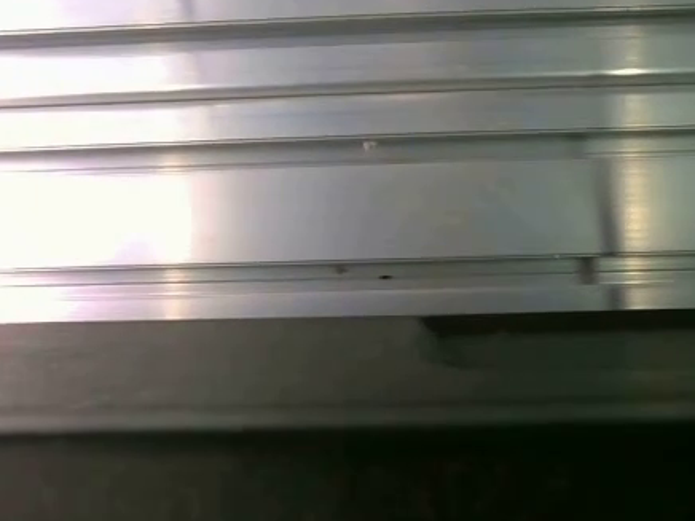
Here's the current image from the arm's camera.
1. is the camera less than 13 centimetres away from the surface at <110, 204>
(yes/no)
no
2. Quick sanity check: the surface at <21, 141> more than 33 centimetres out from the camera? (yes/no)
no
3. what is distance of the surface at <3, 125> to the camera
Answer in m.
0.210
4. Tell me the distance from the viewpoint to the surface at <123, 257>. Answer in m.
0.221
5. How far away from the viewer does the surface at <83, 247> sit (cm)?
22.1
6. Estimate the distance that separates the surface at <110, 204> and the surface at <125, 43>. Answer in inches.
2.1
